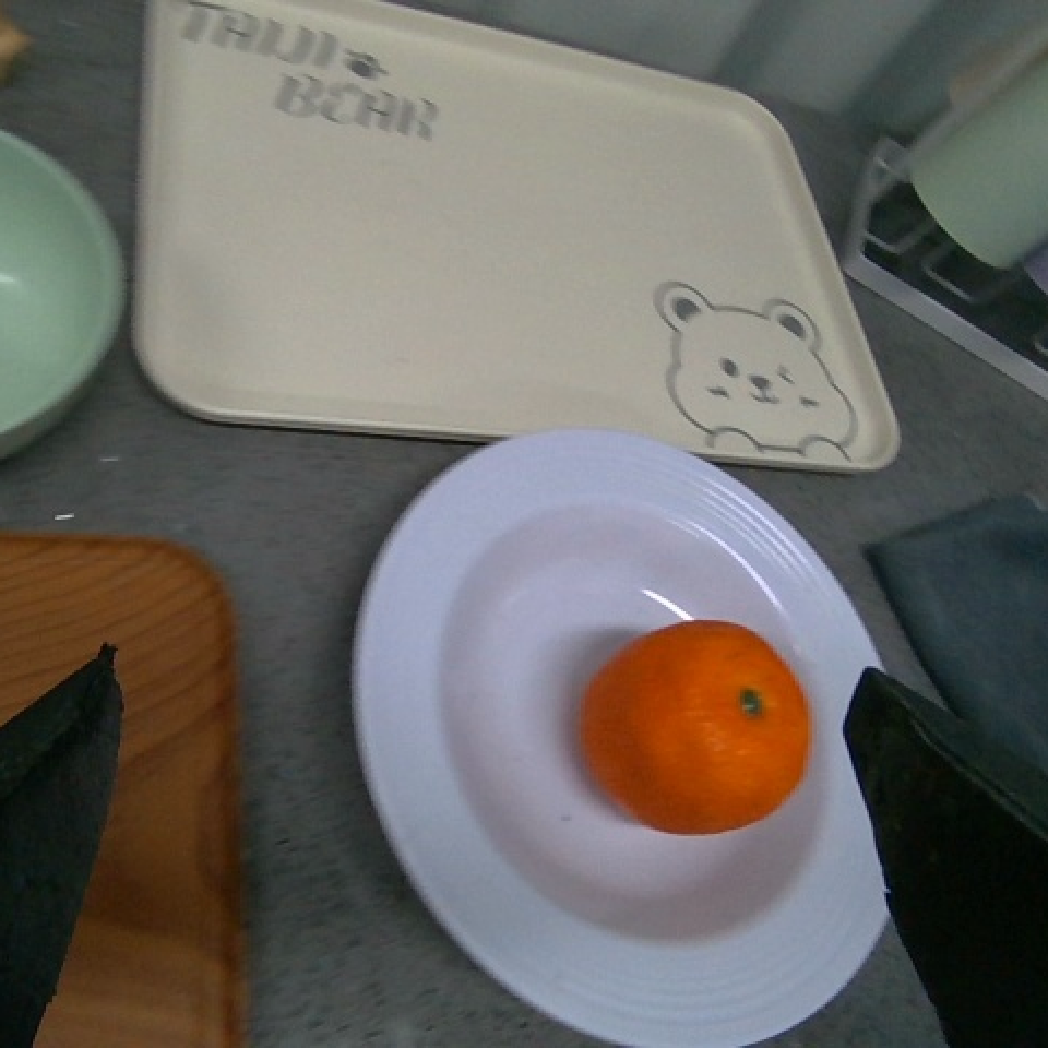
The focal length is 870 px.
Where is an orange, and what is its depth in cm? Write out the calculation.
Position in the image: (695, 715)
Opposite edges: (587, 765), (803, 693)
Size in the image = √((803 - 587)² + (765 - 693)²) = 228 px
Actual size ≈ 7.2 cm
Depth = focal length · actual size / size in the image = 870 · 7.2 / 228 = 27.5 cm
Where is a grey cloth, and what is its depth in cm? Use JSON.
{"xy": [987, 584], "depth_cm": 41.9}
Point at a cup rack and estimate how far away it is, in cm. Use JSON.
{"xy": [996, 315], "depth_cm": 52.0}
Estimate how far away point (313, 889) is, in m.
0.274
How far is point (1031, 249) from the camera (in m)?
0.460
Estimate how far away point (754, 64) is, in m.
0.559
